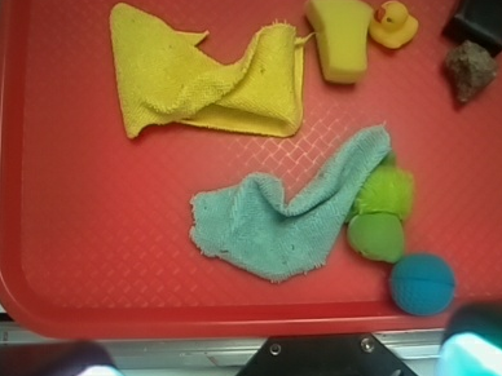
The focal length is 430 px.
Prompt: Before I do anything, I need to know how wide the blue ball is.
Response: 40 millimeters

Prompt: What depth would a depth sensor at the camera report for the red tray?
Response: 280 millimeters

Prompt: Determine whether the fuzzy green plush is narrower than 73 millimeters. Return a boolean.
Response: true

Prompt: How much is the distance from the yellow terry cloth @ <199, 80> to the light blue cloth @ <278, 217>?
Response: 100 millimeters

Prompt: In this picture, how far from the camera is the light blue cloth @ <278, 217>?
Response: 274 millimeters

